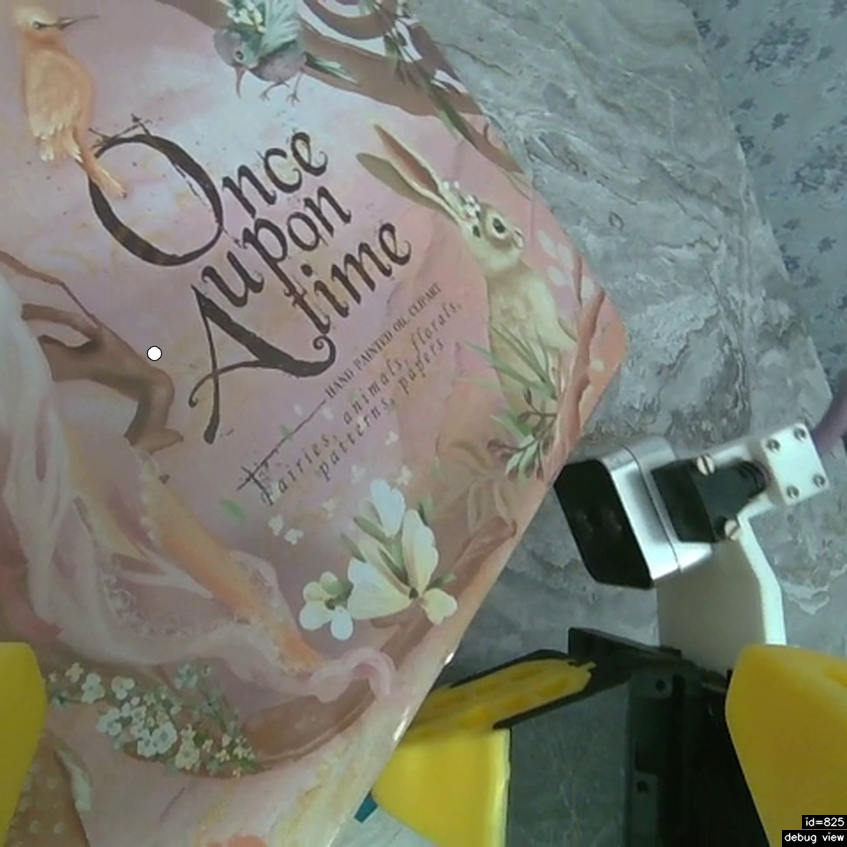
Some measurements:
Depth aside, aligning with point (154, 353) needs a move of 3.8 centimeters to the left and 3.0 centimeters up.
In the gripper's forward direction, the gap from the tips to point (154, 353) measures 4.4 centimeters.
